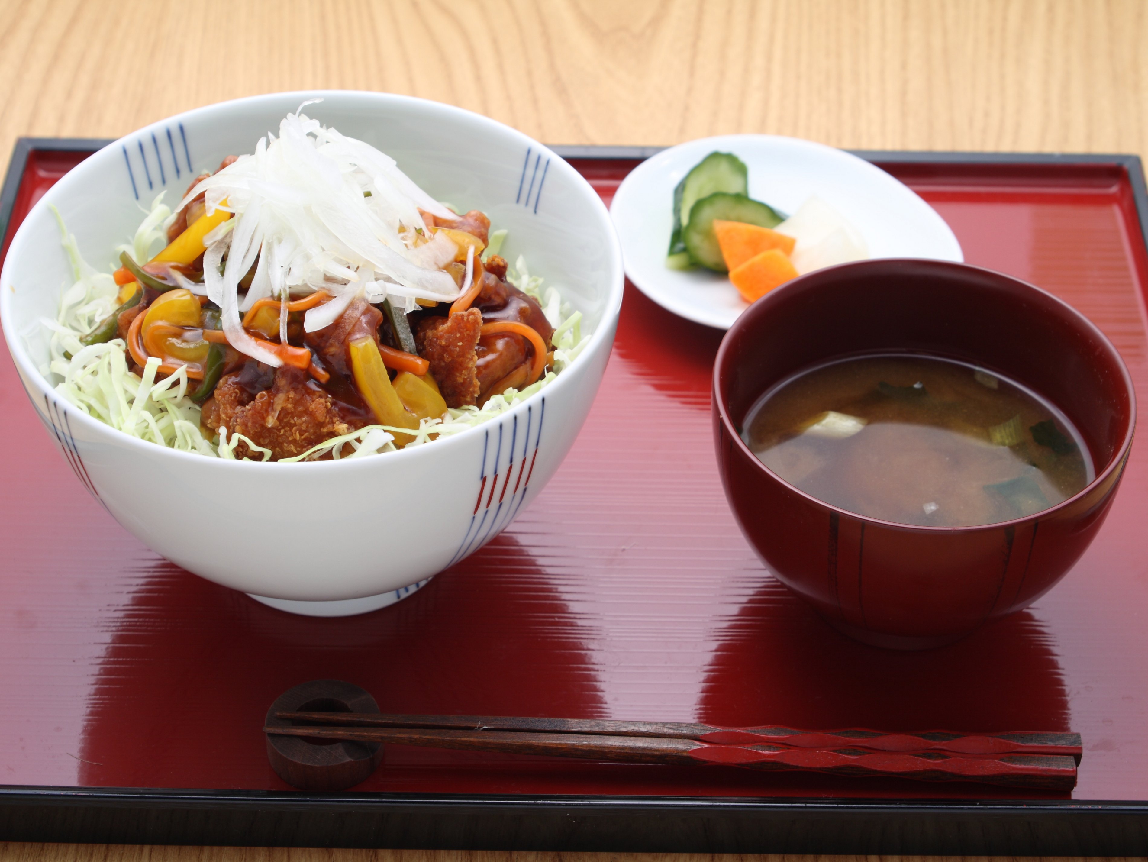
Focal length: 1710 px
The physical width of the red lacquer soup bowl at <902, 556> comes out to 11.1 centimetres.
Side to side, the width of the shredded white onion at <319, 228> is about 7.5 centimetres.
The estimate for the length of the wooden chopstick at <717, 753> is 20.4 centimetres.
